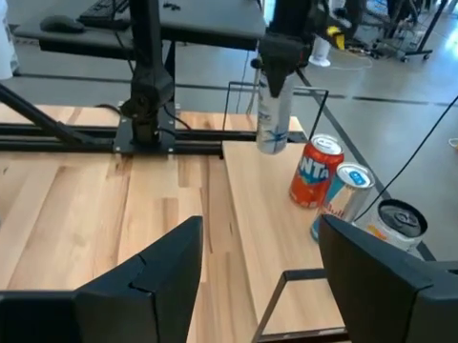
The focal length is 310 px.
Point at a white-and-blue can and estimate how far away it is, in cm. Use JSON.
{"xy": [353, 181], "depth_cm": 41.1}
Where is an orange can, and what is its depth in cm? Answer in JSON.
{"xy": [321, 160], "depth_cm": 48.0}
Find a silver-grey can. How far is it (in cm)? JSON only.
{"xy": [274, 108], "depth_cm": 50.5}
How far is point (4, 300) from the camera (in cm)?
3.5
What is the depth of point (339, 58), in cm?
390.3
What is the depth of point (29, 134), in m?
0.64
